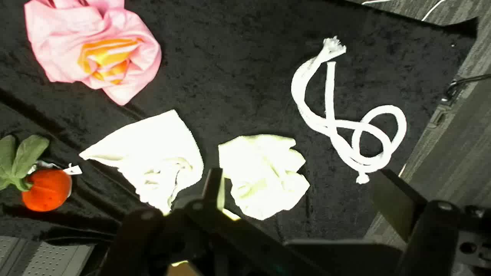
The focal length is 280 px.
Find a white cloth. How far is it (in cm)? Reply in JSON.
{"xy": [150, 148], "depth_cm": 52.6}
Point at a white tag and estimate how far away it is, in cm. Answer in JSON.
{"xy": [74, 171], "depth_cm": 54.4}
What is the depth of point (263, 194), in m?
0.51
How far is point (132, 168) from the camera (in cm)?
54.4
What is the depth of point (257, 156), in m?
0.52
